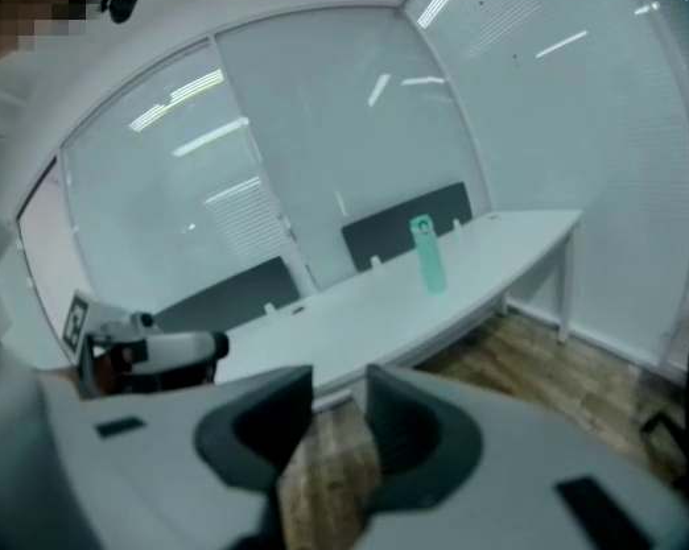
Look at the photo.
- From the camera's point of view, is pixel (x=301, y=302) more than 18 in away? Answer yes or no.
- Yes.
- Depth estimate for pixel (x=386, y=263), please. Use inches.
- 40.0 in.
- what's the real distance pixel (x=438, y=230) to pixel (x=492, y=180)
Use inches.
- 21.3 in.
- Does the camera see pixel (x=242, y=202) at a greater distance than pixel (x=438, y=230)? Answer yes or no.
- No.
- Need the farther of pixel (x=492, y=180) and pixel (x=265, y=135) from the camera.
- Pixel (x=492, y=180).
